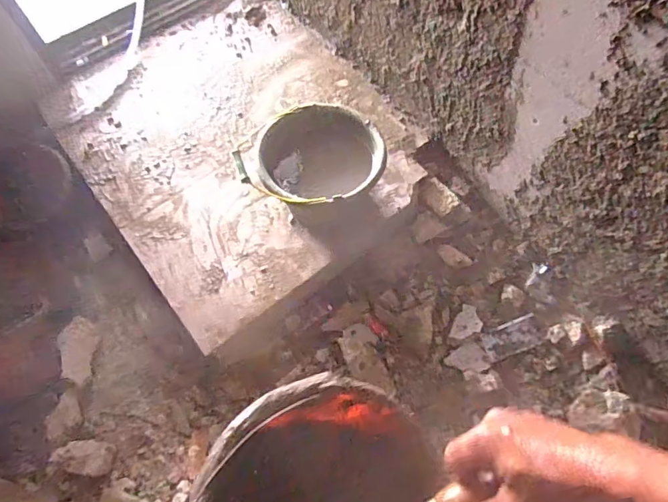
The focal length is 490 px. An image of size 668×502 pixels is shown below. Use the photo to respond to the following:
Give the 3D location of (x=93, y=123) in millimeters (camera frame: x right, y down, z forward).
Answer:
(-685, -365, 1410)

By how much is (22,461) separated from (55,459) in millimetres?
67

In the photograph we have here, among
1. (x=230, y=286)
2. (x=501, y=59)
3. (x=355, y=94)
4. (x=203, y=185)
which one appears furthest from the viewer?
(x=355, y=94)

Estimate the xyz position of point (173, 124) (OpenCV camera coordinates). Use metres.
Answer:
(-0.455, -0.359, 1.391)

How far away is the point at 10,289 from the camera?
3.862 feet

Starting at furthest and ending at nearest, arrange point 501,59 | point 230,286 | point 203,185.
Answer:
point 203,185, point 230,286, point 501,59

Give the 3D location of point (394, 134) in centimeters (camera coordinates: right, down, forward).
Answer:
(16.9, -32.6, 134.3)

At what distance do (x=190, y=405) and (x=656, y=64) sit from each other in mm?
1197

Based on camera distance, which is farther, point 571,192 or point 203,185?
point 203,185

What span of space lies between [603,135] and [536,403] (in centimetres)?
62.9

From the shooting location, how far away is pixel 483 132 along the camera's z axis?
114.6cm

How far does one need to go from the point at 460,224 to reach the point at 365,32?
0.594 metres

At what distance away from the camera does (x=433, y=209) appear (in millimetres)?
1254

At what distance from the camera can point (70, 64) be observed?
147.1cm

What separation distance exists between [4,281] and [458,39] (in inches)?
45.98

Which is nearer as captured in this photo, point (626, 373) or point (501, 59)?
point (501, 59)

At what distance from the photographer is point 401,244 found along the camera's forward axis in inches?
49.73

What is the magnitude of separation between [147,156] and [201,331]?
53.2 centimetres

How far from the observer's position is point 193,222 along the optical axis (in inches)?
48.55

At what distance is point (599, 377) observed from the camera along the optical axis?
46.79 inches

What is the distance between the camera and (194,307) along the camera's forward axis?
3.747 feet

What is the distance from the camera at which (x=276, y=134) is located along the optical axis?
1103 millimetres

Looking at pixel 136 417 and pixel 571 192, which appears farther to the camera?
pixel 136 417
